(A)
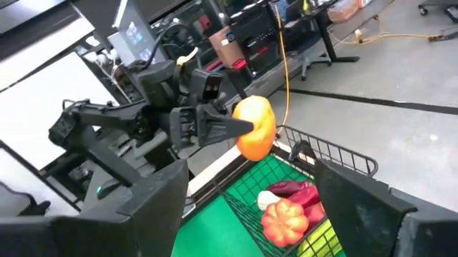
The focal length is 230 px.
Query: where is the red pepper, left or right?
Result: Right.
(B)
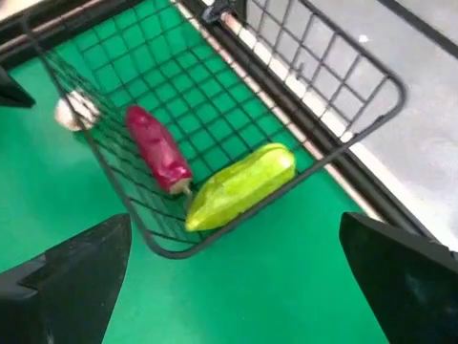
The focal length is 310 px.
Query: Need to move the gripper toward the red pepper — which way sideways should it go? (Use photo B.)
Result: Left.
